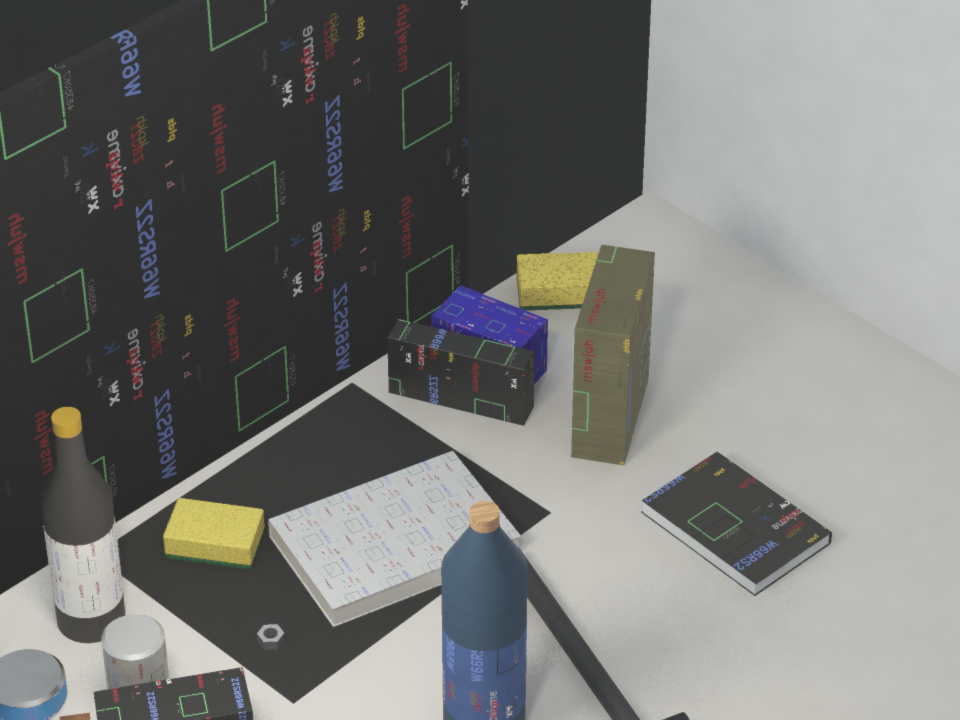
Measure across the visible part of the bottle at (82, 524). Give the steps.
Actual size ≈ 7.5 cm
Edges: (44, 529), (114, 520)
Size in pixels = √((114 - 44)² + (529 - 520)²) = 71 px
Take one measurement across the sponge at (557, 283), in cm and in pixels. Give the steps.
Actual size ≈ 7.2 cm
Edges: (556, 253), (558, 308)
Size in pixels = √((558 - 556)² + (308 - 253)²) = 55 px
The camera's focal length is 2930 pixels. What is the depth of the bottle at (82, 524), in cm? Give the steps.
Distance = focal length · actual size / size in pixels = 2930 · 7.5 / 71 = 309.5 cm
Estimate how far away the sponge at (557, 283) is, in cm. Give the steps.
Distance = focal length · actual size / size in pixels = 2930 · 7.2 / 55 = 383.6 cm
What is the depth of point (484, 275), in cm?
469.6
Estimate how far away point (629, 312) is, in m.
3.329
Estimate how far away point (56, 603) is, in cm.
319.9
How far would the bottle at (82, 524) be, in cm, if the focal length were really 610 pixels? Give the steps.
Distance = focal length · actual size / size in pixels = 610 · 7.5 / 71 = 64.4 cm
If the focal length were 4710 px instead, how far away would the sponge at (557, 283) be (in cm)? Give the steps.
Distance = focal length · actual size / size in pixels = 4710 · 7.2 / 55 = 616.6 cm
